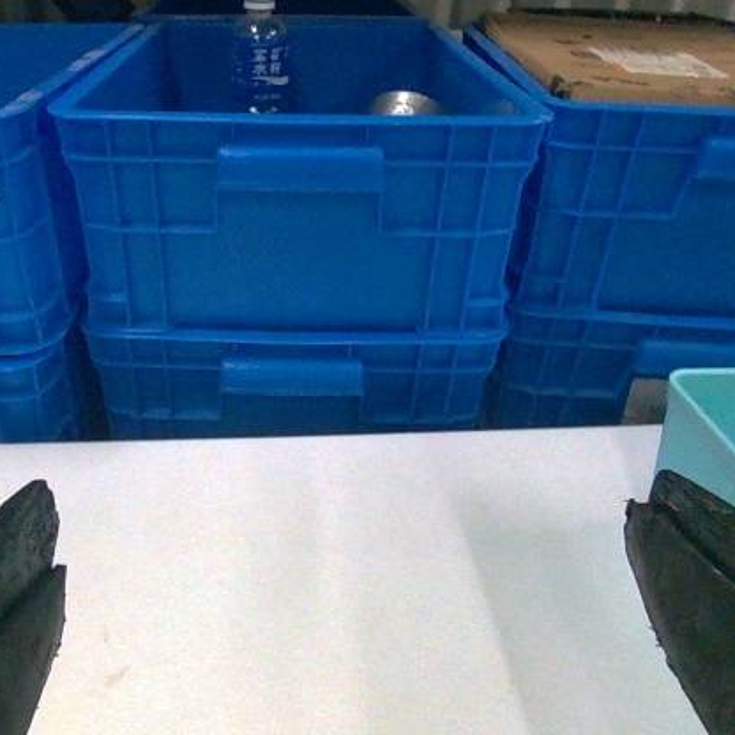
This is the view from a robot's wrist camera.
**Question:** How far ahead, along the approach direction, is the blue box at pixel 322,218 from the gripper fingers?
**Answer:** 36.7 cm.

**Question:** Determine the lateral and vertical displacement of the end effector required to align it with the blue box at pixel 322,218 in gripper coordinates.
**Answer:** 1.5 cm right / 10.7 cm down.

